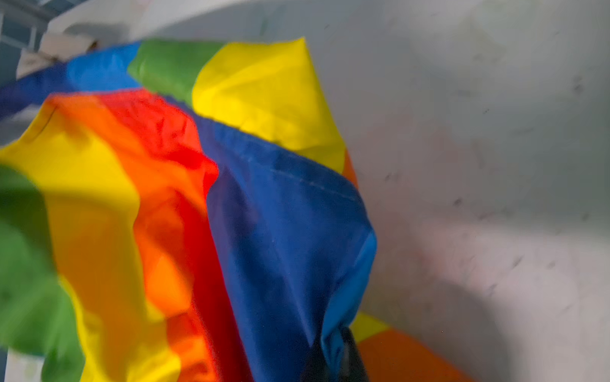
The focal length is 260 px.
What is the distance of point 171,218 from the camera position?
239mm

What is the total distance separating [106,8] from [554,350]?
0.620m

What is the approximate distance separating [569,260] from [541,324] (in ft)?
0.120

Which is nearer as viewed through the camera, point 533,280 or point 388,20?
point 533,280

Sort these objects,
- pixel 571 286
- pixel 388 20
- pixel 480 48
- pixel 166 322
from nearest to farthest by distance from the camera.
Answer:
pixel 571 286
pixel 480 48
pixel 388 20
pixel 166 322

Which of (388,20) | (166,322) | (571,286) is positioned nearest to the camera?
(571,286)

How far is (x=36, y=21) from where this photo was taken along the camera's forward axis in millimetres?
540

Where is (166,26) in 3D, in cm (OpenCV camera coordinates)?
(-17.0, -19.1, 33.8)

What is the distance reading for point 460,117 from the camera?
0.159 meters

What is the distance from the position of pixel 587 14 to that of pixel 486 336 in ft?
0.601

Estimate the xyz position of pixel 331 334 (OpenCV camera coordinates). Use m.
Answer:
(0.009, 0.045, 0.084)

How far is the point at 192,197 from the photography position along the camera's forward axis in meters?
0.238

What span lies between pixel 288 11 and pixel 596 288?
0.951 feet

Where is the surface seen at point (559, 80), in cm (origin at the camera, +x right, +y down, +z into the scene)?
(14.7, -6.0, 13.4)

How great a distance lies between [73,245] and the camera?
0.247 m

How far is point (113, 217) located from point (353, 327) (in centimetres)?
23.3

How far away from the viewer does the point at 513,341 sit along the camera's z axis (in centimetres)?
13.4

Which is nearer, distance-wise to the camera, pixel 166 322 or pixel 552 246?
pixel 552 246

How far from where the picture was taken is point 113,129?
0.253 meters

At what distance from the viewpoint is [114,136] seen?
9.98 inches

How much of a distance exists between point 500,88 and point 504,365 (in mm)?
155

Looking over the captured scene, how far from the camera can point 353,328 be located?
170 mm

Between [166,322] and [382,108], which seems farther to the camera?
[166,322]
